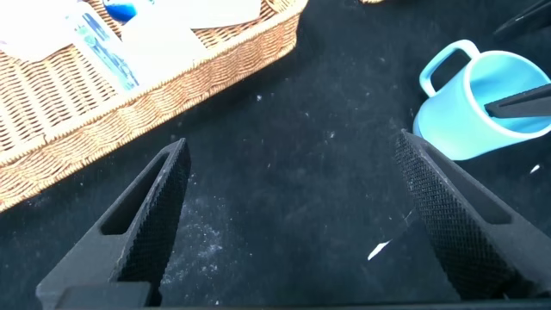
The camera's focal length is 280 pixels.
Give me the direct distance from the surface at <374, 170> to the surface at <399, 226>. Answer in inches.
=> It comes to 2.4 inches.
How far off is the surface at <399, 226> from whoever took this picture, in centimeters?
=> Roughly 28.0 centimeters from the viewpoint.
